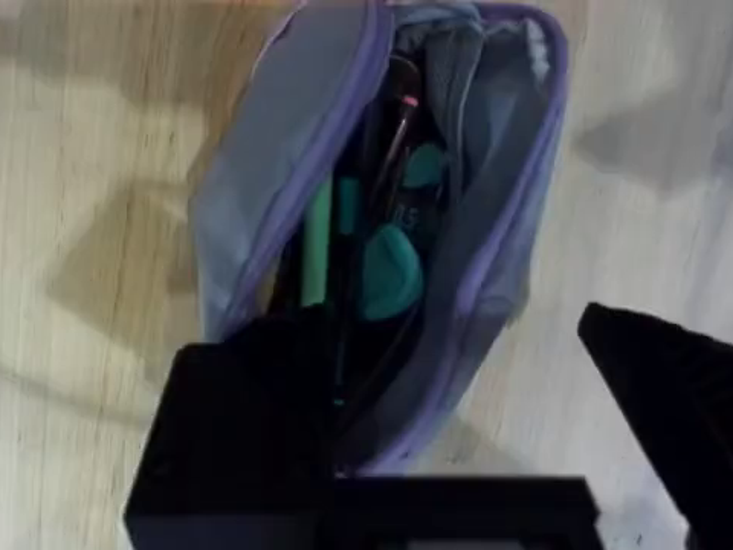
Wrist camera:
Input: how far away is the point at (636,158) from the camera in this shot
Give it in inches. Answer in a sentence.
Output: The point at (636,158) is at a depth of 11.7 inches.
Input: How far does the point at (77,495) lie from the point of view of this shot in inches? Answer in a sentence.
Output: From where the picture was taken, the point at (77,495) is about 10.0 inches away.
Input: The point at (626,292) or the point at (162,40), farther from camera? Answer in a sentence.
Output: Looking at the point at (626,292) and the point at (162,40), the one further back is the point at (626,292).
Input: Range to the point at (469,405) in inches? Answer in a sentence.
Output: The range from the camera to the point at (469,405) is 11.8 inches.
